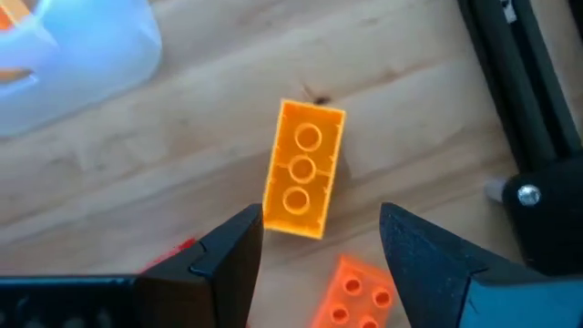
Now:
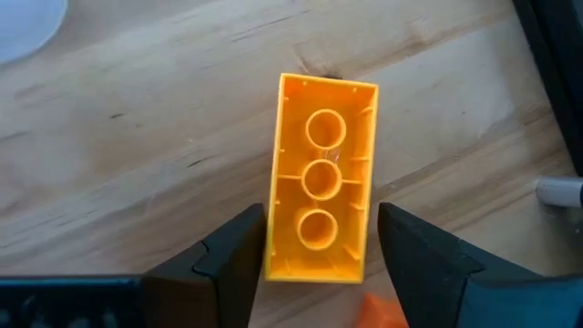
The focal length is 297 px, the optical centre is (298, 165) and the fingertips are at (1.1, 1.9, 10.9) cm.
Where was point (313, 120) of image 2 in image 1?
[301, 131]
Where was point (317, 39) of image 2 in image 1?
[316, 72]
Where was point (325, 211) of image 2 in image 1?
[303, 190]
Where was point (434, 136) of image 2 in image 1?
[400, 142]
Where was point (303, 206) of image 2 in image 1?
[290, 185]
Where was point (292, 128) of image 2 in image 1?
[287, 134]
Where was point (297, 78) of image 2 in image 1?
[292, 104]
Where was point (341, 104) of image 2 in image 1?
[320, 121]
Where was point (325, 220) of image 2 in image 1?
[302, 196]
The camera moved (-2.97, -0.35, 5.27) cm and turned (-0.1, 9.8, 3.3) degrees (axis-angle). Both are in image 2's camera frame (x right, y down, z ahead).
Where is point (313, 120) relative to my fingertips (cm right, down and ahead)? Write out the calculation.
In image 1: (301, 131)
Lens distortion: small
Without the rotation = (301, 131) rotated by (0.1, -9.8, -3.3) degrees = (248, 131)
Disparity in x = 248 - 313 = -65 px
Pixels from centre = 248 - 298 = -50 px
Depth = (focal length * move right - pixels from centre * move ahead) / disparity = (297 * (-2.97) - (-50) * 5.27) / (-65) = (-882.09 - (-263.5)) / (-65) = -618.59 / (-65) = 9.5 cm
Right of the camera = (x - centre x) * depth / focal length = (313 - 298) * 9.5 / 297 = 0.5 cm
Down from the camera = (y - centre y) * depth / focal length = (120 - 165) * 9.5 / 297 = -1.4 cm
Offset = (right, down, depth) - fingertips = (0.5, -1.4, 9.5) - (1.1, 1.9, 10.9) = (-0.6, -3.3, -1.4) cm
Between the fingers? no
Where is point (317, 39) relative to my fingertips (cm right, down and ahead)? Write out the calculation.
In image 1: (316, 72)
Lens distortion: small
Without the rotation = (316, 72) rotated by (0.1, -9.8, -3.3) degrees = (260, 71)
Disparity in x = 260 - 317 = -57 px
Pixels from centre = 260 - 298 = -38 px
Depth = (focal length * move right - pixels from centre * move ahead) / disparity = (297 * (-2.97) - (-38) * 5.27) / (-57) = (-882.09 - (-200.26)) / (-57) = -681.83 / (-57) = 12.0 cm
Right of the camera = (x - centre x) * depth / focal length = (317 - 298) * 12.0 / 297 = 0.8 cm
Down from the camera = (y - centre y) * depth / focal length = (39 - 165) * 12.0 / 297 = -5.1 cm
Offset = (right, down, depth) - fingertips = (0.8, -5.1, 12.0) - (1.1, 1.9, 10.9) = (-0.3, -7.0, 1.1) cm
Between the fingers? no
